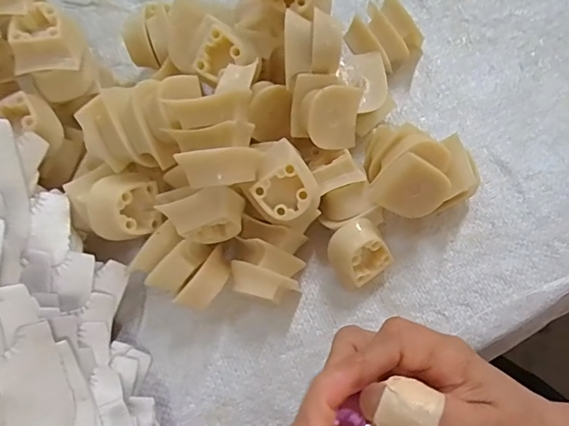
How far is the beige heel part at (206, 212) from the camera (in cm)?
26.4
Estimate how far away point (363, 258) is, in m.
0.285
